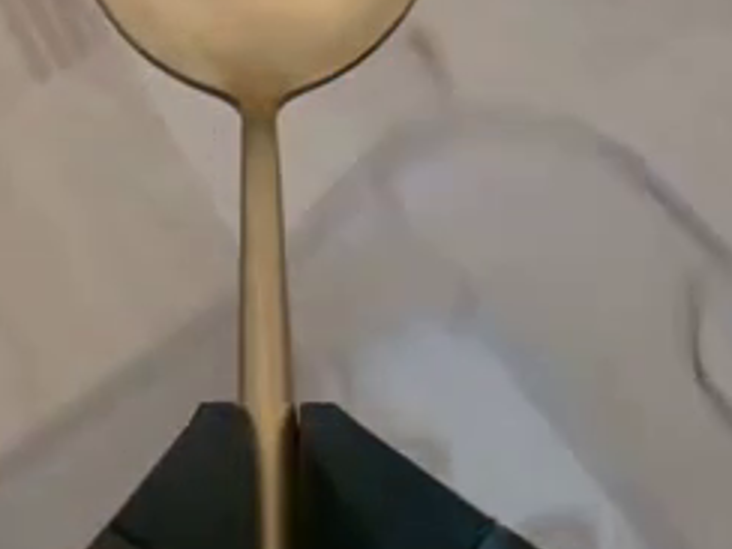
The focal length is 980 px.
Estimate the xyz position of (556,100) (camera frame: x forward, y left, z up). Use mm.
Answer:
(271, -48, 46)

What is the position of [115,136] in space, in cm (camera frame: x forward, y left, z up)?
(27.3, 7.3, 4.0)

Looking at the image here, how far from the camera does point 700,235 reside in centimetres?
26.3

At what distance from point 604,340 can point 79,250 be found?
5.57 inches

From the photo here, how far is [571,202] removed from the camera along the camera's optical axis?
26.6 cm

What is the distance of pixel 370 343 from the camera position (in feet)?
0.851

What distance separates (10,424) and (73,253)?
0.051 metres

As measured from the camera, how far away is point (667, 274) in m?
0.262

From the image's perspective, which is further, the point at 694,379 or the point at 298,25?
the point at 694,379

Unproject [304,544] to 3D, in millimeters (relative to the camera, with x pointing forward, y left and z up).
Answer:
(92, 6, -25)

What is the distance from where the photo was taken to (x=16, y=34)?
281mm

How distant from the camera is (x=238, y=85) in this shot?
120 mm

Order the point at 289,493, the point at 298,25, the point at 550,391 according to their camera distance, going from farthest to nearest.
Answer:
the point at 550,391 > the point at 298,25 > the point at 289,493

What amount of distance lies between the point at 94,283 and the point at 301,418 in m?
0.178

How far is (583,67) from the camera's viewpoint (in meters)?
0.273

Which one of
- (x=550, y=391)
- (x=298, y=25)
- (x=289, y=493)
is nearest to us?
(x=289, y=493)

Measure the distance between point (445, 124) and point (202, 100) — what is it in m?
0.068

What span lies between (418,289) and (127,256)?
0.080 metres

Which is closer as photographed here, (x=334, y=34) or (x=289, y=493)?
(x=289, y=493)

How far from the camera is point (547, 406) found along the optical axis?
0.255 meters

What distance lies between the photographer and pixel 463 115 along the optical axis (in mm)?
272

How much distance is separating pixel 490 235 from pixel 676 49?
0.226 ft
